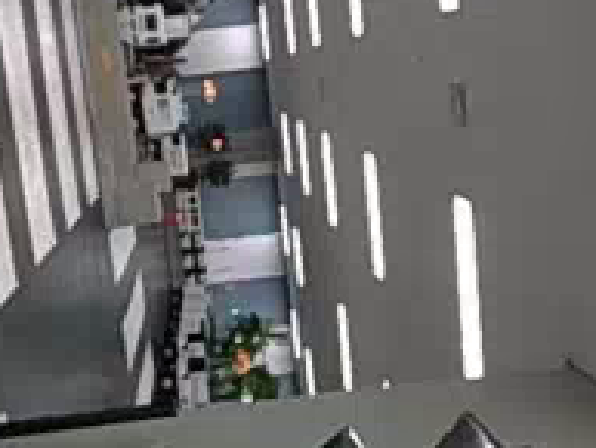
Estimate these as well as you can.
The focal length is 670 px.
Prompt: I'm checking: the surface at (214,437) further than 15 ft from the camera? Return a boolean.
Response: false

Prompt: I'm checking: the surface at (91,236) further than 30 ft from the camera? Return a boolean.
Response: false

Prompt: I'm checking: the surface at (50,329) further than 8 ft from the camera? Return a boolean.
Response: true

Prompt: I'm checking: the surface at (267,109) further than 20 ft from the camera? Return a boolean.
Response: true

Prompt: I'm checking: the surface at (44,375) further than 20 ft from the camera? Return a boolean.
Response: false

